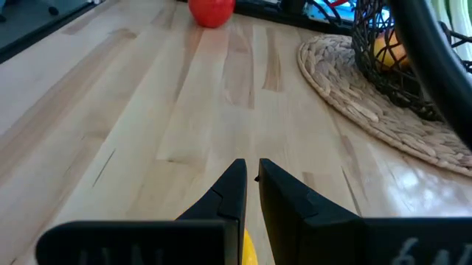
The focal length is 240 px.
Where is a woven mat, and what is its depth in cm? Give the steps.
Location: (362, 96)
Opposite edges: (306, 41), (450, 171)
Apparent size = sqrt((450 - 306)^2 + (171 - 41)^2) = 194 px
True size ≈ 29.2 cm
Distance = focal length * true size / apparent size = 240 * 29.2 / 194 = 36.1 cm
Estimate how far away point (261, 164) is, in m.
0.102
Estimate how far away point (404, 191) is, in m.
0.227
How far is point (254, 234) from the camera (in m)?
0.166
